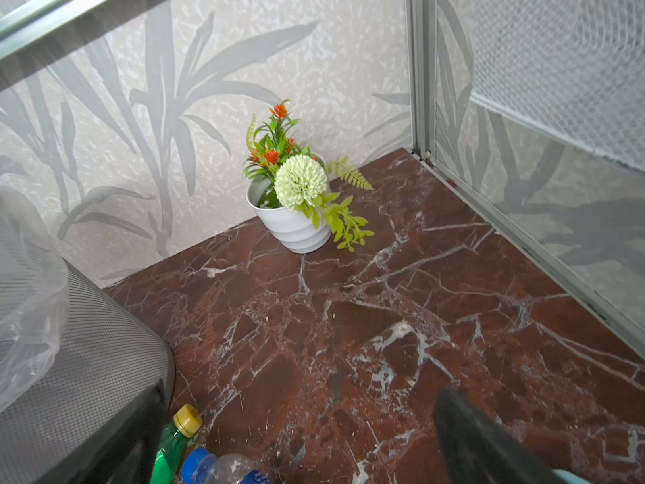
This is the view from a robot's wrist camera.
> If a horizontal line swept down the image from its top edge, which would it touch first, the green bottle located at <178, 432> or the vase?
the vase
> Which direction, left or right, would a camera pan that heads toward the green bottle located at <178, 432>?
left
> In the camera image, is it false that the green bottle located at <178, 432> isn't on the vase's left?
yes
> Should the camera swing right or left to carry the blue-capped bottle located at <205, 469> away from the centre of the view?
right
